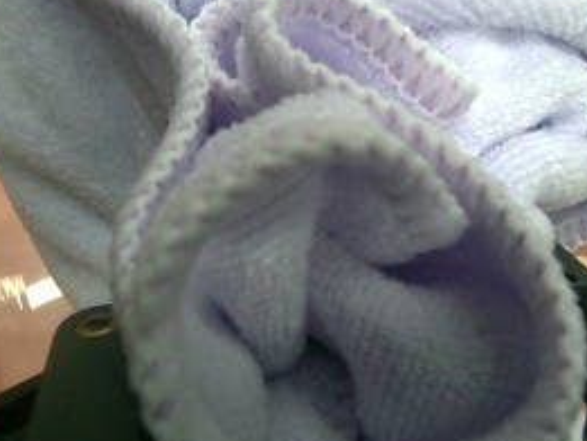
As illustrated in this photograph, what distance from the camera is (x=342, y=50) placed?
71mm

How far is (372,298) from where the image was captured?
6.7cm

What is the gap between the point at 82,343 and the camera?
0.07 m

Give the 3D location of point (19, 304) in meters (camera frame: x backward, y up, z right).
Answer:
(-0.186, -0.032, -0.103)

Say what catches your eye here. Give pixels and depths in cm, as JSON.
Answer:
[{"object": "basket floor", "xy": [12, 286], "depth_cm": 18.7}]

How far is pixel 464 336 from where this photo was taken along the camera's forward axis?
6.5 cm

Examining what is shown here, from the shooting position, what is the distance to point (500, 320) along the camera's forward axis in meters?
0.07

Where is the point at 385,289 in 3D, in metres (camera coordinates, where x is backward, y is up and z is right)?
(-0.067, -0.009, 0.013)

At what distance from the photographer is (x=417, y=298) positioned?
67mm

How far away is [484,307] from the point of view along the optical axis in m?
0.07

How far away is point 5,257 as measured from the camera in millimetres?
189
